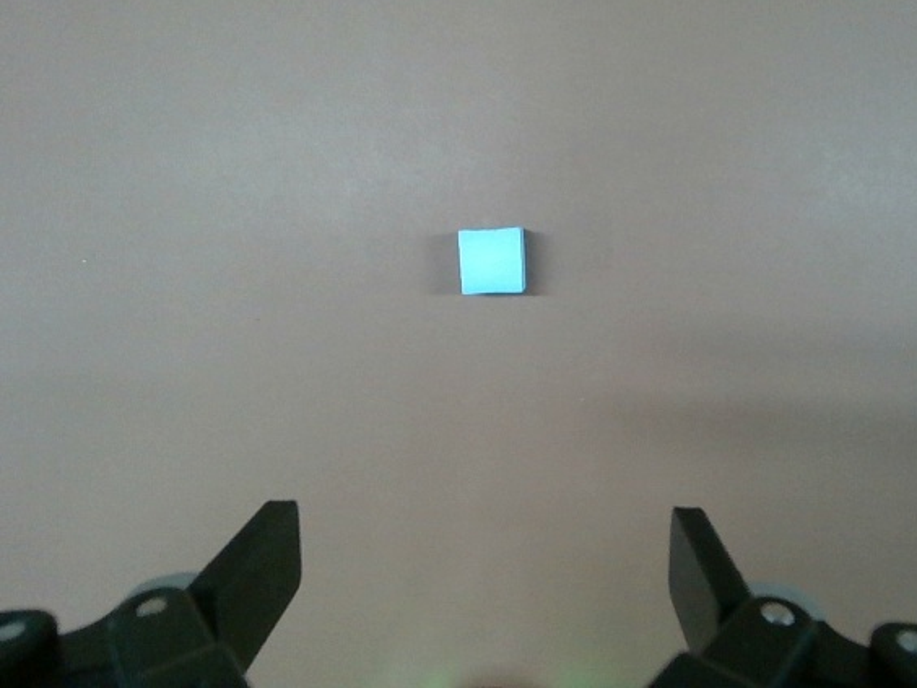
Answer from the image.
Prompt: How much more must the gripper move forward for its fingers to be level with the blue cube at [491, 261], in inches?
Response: 17.3 in in the pointing direction.

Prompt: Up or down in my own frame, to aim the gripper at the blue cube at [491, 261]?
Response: Go up.

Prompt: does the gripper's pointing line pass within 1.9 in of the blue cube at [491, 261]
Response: no

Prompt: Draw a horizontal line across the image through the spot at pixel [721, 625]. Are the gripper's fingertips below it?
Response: No.

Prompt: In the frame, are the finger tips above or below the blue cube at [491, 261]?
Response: In the frame, the finger tips are below the blue cube at [491, 261].

